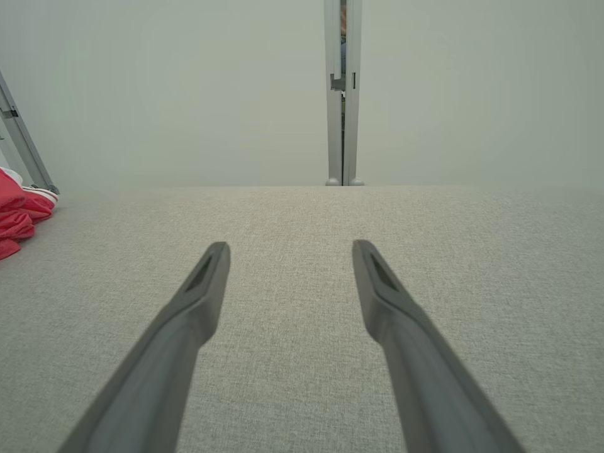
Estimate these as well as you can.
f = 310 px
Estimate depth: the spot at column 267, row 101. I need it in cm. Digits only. 79.2
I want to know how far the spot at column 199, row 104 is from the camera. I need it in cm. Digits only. 81.6
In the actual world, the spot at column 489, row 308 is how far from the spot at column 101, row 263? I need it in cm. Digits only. 40.0
